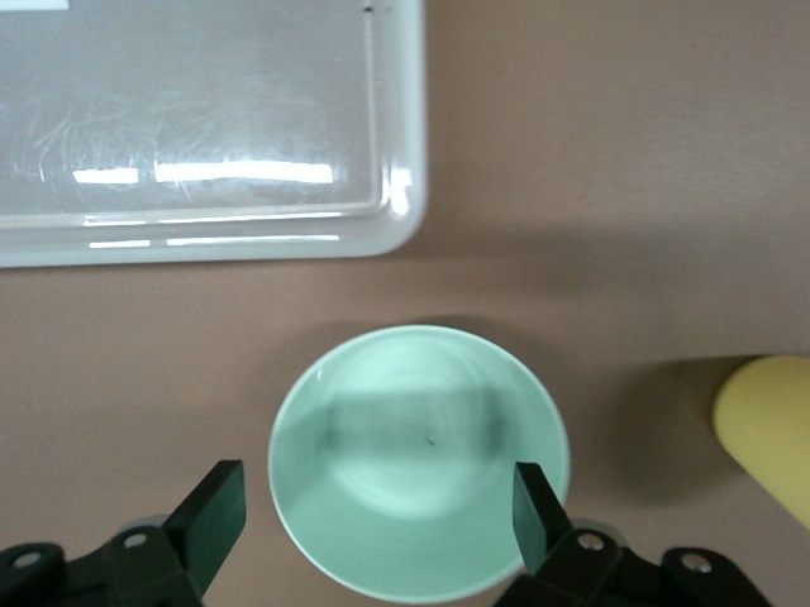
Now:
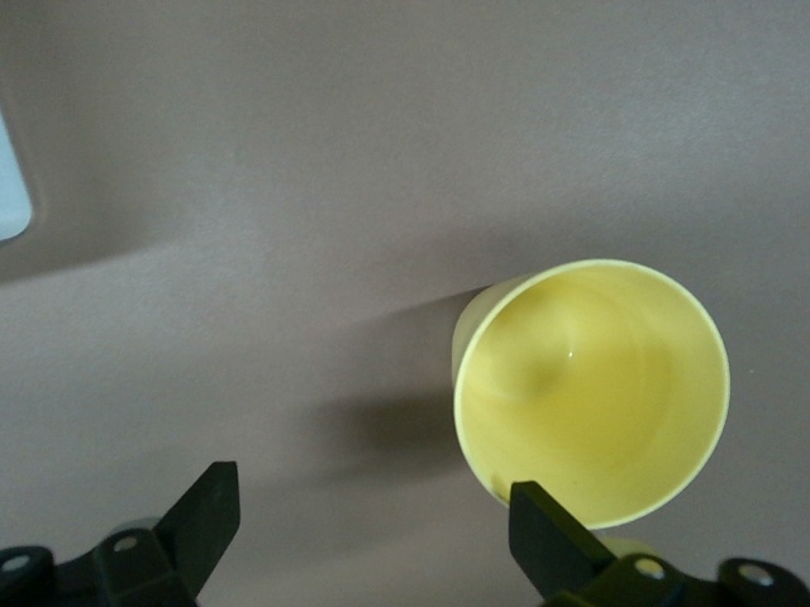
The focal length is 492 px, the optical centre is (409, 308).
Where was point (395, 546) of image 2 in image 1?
hidden
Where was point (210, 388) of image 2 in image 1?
[498, 390]
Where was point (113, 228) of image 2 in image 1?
[453, 233]
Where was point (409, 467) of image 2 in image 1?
[645, 489]
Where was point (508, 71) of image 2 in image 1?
out of view
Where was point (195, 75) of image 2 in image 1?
[564, 113]
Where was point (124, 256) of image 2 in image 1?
[457, 260]
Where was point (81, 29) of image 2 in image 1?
[476, 52]
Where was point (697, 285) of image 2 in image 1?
out of view
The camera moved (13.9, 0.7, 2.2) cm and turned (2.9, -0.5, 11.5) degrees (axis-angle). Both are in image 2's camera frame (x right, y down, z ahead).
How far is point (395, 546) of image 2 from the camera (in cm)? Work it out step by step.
In image 1: hidden, so can't triangulate
Estimated depth ~ 22.3 cm
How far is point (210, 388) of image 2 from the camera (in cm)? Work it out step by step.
In image 1: (498, 390)
Lens distortion: small
With the camera's turn undone = (498, 390) rotated by (-2.9, 0.5, -11.5) degrees = (520, 396)
Shift in x = 520 - 210 = 310 px
Pixels from centre = 520 - 409 = 111 px
Depth = (focal length * move right - pixels from centre * move ahead) / shift = (492 * 13.9 - 111 * 2.2) / 310 = (6838.8 - 244.2) / 310 = 6594.6 / 310 = 21.3 cm
